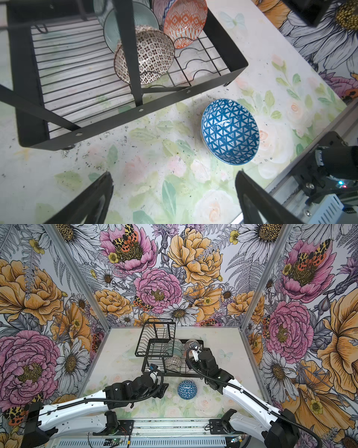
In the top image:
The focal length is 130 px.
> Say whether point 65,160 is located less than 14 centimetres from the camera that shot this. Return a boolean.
false
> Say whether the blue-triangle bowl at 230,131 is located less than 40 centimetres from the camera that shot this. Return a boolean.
true
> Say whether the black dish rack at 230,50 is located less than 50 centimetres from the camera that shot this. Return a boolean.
true
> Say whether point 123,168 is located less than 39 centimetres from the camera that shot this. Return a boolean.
true
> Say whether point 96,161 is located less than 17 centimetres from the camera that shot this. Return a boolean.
false
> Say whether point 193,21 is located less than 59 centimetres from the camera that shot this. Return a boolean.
true
